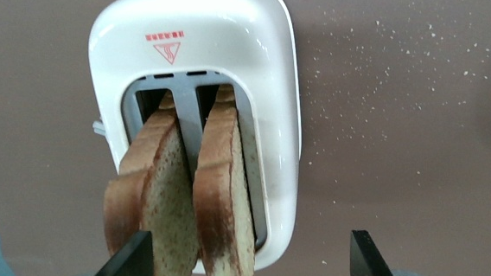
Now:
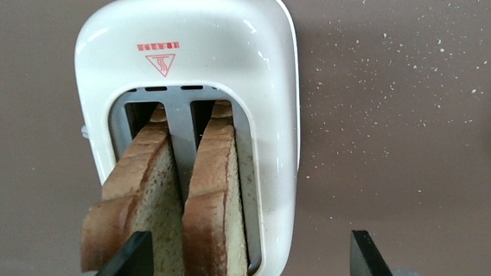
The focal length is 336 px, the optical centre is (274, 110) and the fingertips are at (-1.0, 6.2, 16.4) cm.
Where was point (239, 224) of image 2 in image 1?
[245, 199]
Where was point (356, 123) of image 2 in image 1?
[354, 109]
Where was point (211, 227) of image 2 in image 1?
[219, 193]
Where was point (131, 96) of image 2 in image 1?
[141, 84]
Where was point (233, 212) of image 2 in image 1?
[239, 186]
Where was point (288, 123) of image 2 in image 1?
[287, 105]
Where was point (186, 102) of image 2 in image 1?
[191, 87]
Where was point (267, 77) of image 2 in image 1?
[266, 61]
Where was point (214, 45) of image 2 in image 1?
[216, 33]
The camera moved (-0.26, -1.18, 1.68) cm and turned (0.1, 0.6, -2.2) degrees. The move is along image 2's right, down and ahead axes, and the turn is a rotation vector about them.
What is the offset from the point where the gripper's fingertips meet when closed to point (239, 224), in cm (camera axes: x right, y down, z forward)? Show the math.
Match in image 1: (245, 199)
Lens distortion: small
Corrected for the turn = (245, 199) rotated by (-0.1, -0.6, 2.2) degrees = (238, 198)
Shift in y = 198 - 224 = -26 px
Pixels from centre = 198 - 110 = 88 px
Depth = (focal length * move down - pixels from centre * move ahead) / shift = (336 * (-1.18) - 88 * 1.68) / (-26) = (-396.48 - 147.84) / (-26) = -544.32 / (-26) = 20.9 cm
Right of the camera = (x - centre x) * depth / focal length = (239 - 274) * 20.9 / 336 = -2.2 cm
Down from the camera = (y - centre y) * depth / focal length = (224 - 110) * 20.9 / 336 = 7.1 cm
Offset = (right, down, depth) - fingertips = (-2.2, 7.1, 20.9) - (-1.0, 6.2, 16.4) = (-1.2, 0.9, 4.5) cm
Between the fingers? no
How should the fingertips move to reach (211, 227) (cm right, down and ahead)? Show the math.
Match in image 1: (219, 193)
Lens distortion: small
Corrected for the turn = (219, 193) rotated by (-0.1, -0.6, 2.2) degrees = (212, 192)
Shift in y = 192 - 227 = -35 px
Pixels from centre = 192 - 110 = 82 px
Depth = (focal length * move down - pixels from centre * move ahead) / shift = (336 * (-1.18) - 82 * 1.68) / (-35) = (-396.48 - 137.76) / (-35) = -534.24 / (-35) = 15.3 cm
Right of the camera = (x - centre x) * depth / focal length = (211 - 274) * 15.3 / 336 = -2.9 cm
Down from the camera = (y - centre y) * depth / focal length = (227 - 110) * 15.3 / 336 = 5.3 cm
Offset = (right, down, depth) - fingertips = (-2.9, 5.3, 15.3) - (-1.0, 6.2, 16.4) = (-1.9, -0.9, -1.1) cm
Between the fingers? maybe
